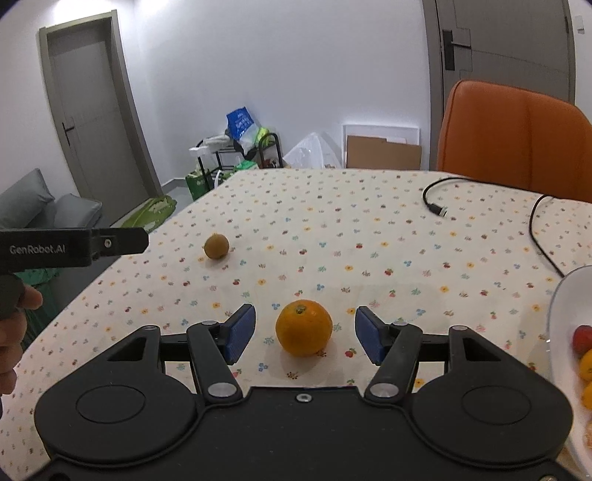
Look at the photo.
Does point (364, 170) or point (331, 89) sit farther from the camera?
A. point (331, 89)
B. point (364, 170)
Answer: A. point (331, 89)
ok so point (134, 55) and point (424, 369), which one is further away from the camera in this shot
A. point (424, 369)
B. point (134, 55)
Answer: B. point (134, 55)
the depth at point (320, 378)?
A. 6.6 inches
B. 3.8 inches
Answer: A. 6.6 inches
How far is point (331, 89) from point (424, 369)?
A. 64.8 inches
B. 33.0 inches
Answer: A. 64.8 inches
What is the depth value of point (106, 310)?
A. 20.3 inches
B. 9.6 inches
Answer: B. 9.6 inches
